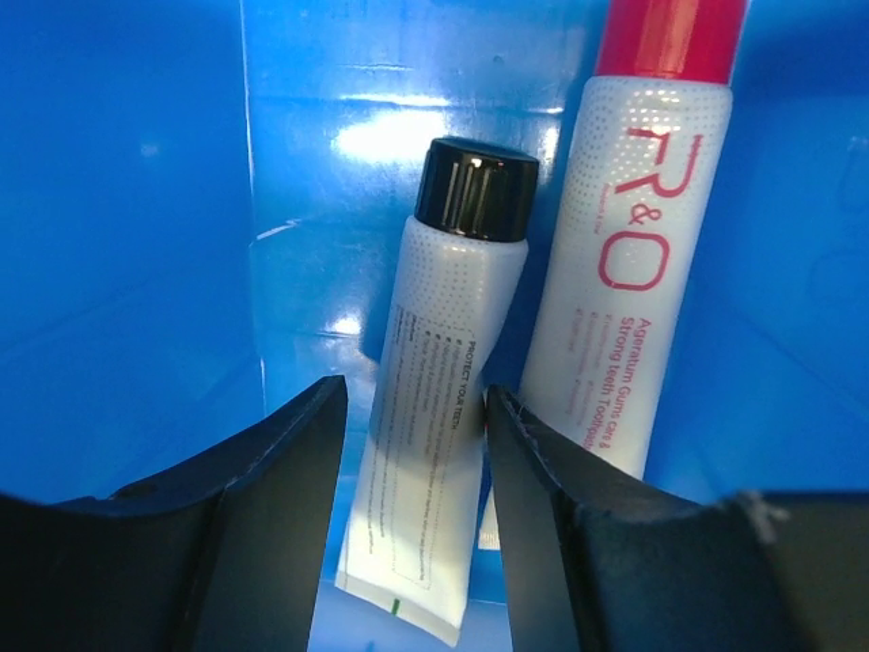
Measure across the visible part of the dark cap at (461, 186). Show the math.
Actual size ≈ 2.6 cm
Opposite edges: (423, 178), (532, 202)
Apparent size = sqrt((532 - 423)^2 + (202 - 178)^2) = 112 px
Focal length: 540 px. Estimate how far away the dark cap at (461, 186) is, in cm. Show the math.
Distance = focal length * actual size / apparent size = 540 * 2.6 / 112 = 12.5 cm
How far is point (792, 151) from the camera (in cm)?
10.7
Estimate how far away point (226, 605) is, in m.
0.070
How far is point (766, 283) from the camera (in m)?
0.112
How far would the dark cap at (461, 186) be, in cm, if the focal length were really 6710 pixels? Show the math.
Distance = focal length * actual size / apparent size = 6710 * 2.6 / 112 = 155.8 cm
